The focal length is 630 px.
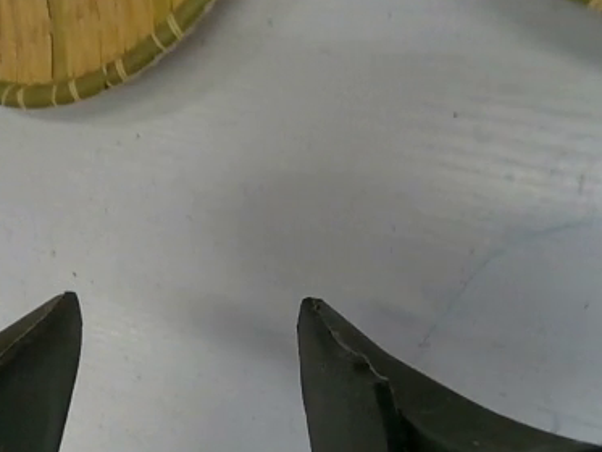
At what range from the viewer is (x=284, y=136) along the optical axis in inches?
8.12

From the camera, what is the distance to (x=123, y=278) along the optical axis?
0.742 ft

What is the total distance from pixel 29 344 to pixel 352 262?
113 mm

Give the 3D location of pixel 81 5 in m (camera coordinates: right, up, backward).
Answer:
(-0.080, 0.080, -0.222)

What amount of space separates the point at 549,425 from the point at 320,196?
9.1 centimetres

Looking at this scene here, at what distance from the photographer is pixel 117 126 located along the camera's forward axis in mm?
228

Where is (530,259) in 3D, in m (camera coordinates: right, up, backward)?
(0.062, -0.009, -0.182)

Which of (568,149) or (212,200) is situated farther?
(212,200)

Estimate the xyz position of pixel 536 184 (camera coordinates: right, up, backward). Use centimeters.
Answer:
(6.4, 1.1, -18.2)

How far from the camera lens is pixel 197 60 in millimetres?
217

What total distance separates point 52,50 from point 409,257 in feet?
0.48

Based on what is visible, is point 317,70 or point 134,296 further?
point 134,296

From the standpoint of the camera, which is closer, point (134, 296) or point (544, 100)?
point (544, 100)

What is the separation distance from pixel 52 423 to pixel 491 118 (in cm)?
14.1

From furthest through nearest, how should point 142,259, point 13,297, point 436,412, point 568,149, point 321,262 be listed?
1. point 13,297
2. point 142,259
3. point 321,262
4. point 568,149
5. point 436,412

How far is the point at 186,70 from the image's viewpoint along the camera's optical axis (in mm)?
219

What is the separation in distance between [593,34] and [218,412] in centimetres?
15.8

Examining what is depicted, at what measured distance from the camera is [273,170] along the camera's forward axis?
20.7 cm

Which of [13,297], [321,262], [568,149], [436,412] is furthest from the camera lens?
[13,297]

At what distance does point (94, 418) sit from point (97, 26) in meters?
0.14

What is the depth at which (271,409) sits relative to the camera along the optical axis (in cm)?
20.6

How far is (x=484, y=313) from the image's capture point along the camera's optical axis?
0.608ft

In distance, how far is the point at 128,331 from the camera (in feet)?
0.74
